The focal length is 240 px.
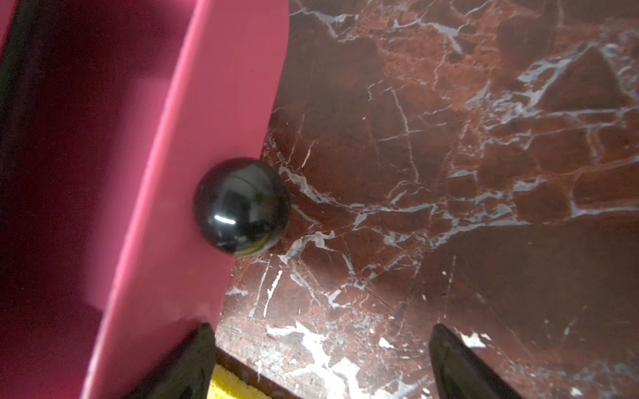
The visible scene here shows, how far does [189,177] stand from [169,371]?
0.173ft

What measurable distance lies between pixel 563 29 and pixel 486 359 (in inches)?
7.69

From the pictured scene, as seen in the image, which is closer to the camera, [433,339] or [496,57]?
[433,339]

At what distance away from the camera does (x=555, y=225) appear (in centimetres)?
14.1

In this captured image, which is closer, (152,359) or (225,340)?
(152,359)

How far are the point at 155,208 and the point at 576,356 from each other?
209 mm

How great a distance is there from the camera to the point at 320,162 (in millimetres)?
176

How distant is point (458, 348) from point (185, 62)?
0.112 meters

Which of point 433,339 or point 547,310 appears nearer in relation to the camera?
point 433,339

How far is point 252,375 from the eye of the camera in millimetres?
168

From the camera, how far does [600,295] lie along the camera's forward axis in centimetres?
13.3

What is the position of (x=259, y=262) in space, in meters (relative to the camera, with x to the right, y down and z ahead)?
(-0.043, 0.042, 0.177)

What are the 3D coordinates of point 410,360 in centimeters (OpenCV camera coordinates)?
(5.5, 9.1, 14.9)

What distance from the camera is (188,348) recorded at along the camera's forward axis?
0.080 meters

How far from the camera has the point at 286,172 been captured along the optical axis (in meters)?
0.180

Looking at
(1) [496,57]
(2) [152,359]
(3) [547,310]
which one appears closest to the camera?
(2) [152,359]

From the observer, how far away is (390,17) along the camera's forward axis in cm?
17.8

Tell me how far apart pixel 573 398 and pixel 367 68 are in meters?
0.218

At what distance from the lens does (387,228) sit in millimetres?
161

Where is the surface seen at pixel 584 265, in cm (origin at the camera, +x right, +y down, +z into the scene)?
(14.8, 3.4, 13.6)

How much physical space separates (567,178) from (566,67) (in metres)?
0.066

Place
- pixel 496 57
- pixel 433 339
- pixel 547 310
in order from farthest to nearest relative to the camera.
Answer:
pixel 496 57 > pixel 547 310 > pixel 433 339

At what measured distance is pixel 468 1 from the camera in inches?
6.57
